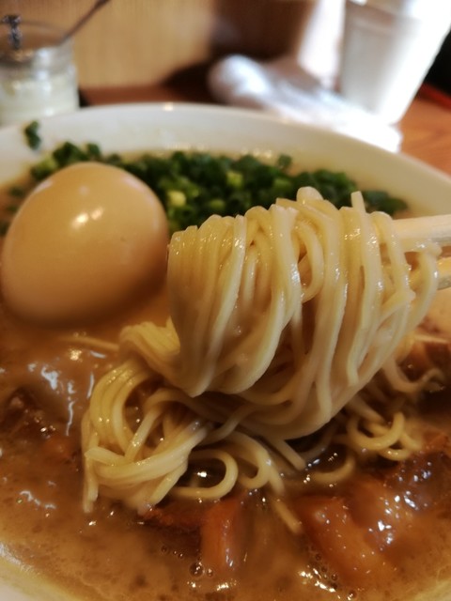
The white paper napkin at <295, 98> lies at roughly 60.6 centimeters from the camera.
